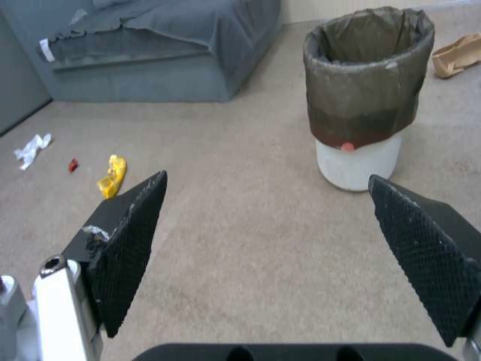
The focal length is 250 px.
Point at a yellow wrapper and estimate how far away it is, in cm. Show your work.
Location: (112, 175)
Edges: (103, 196), (123, 156)
Apparent span = √((123 - 103)² + (196 - 156)²) = 45 px
Physical span ≈ 14.9 cm
Depth = focal length × physical span / apparent span = 250 × 14.9 / 45 = 82.8 cm
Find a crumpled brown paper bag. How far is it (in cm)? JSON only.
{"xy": [458, 55], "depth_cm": 82.1}
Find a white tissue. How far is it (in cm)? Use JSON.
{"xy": [31, 150], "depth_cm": 123.4}
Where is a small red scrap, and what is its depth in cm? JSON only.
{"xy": [73, 165], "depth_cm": 104.5}
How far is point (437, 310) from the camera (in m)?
0.082
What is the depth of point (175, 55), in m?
1.049
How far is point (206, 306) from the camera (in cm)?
51.8
